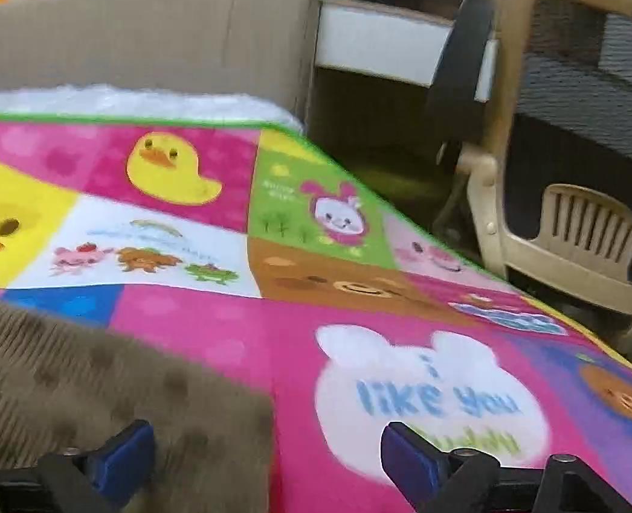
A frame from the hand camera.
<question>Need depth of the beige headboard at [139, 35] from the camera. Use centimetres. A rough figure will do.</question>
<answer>105 cm</answer>
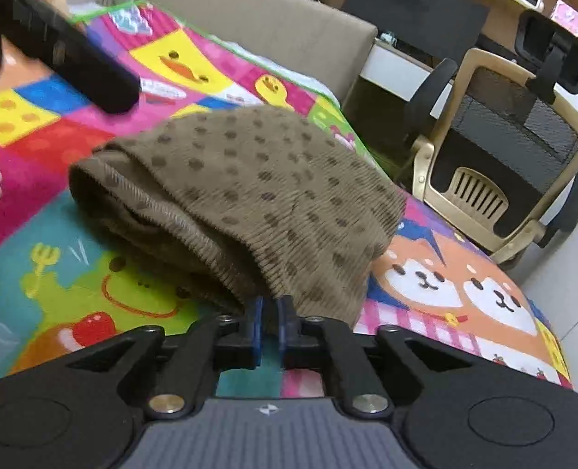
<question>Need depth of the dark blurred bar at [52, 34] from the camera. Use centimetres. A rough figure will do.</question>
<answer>9 cm</answer>
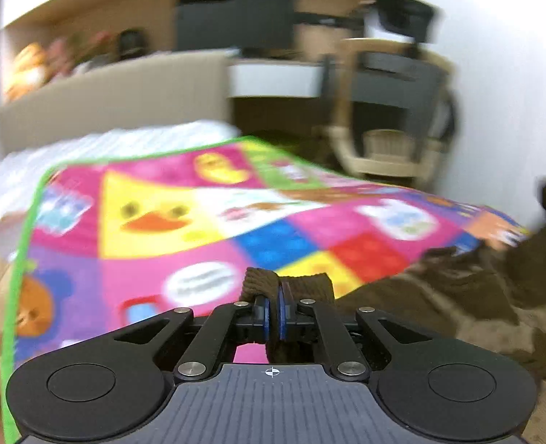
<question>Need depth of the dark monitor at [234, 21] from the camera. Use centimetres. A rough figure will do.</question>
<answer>119 cm</answer>
